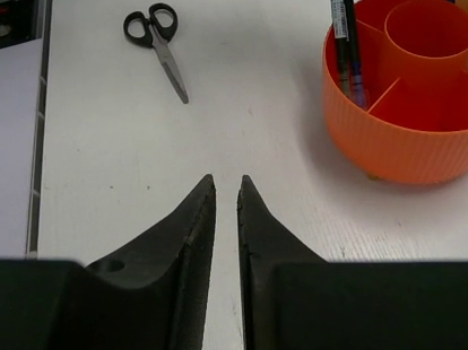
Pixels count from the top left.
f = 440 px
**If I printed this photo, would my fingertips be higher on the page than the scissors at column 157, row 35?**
No.

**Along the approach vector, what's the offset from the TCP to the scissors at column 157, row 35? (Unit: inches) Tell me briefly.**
Around 13 inches forward.

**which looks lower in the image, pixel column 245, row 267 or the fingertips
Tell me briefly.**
Pixel column 245, row 267 is lower in the image.

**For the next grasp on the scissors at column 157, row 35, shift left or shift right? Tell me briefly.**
That's left.

